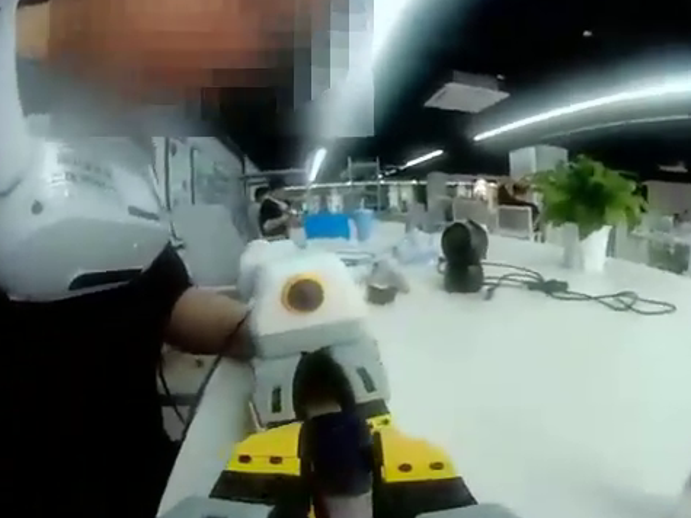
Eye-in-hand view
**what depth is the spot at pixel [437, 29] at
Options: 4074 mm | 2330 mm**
2330 mm

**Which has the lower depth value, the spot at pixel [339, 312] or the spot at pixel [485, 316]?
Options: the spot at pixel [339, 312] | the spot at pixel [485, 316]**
the spot at pixel [339, 312]

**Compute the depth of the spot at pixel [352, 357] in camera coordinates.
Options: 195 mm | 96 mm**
195 mm

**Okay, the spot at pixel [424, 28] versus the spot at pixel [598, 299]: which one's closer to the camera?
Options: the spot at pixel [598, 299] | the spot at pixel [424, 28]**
the spot at pixel [598, 299]

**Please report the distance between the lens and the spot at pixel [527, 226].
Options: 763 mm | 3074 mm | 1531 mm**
3074 mm

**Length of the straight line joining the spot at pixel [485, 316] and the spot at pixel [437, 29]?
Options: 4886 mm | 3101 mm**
3101 mm

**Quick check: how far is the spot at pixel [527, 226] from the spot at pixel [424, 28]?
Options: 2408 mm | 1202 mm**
2408 mm

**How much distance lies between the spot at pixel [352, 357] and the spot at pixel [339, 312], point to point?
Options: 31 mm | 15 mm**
31 mm

